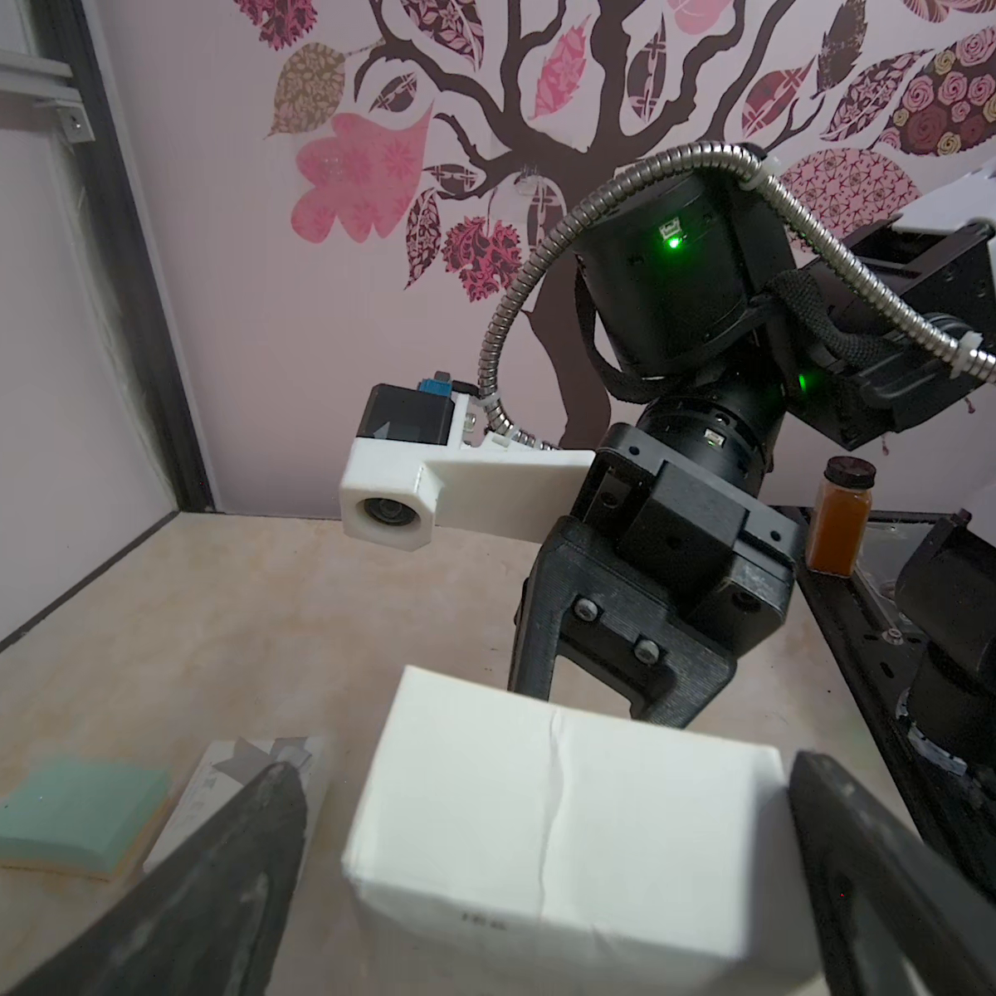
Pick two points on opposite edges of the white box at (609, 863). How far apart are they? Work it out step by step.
Physical size ≈ 6.9 cm
Edge pixels: (358, 808), (808, 907)
Size in pixels = sqrt((808 - 358)^2 + (907 - 808)^2) = 461 px
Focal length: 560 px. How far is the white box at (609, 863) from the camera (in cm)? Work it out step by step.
Distance = focal length * physical size / size in pixels = 560 * 6.9 / 461 = 8.4 cm
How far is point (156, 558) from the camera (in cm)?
60.7
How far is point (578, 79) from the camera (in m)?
0.539
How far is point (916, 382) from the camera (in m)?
0.207
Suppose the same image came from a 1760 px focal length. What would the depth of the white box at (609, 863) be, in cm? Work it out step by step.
Distance = focal length * physical size / size in pixels = 1760 * 6.9 / 461 = 26.3 cm
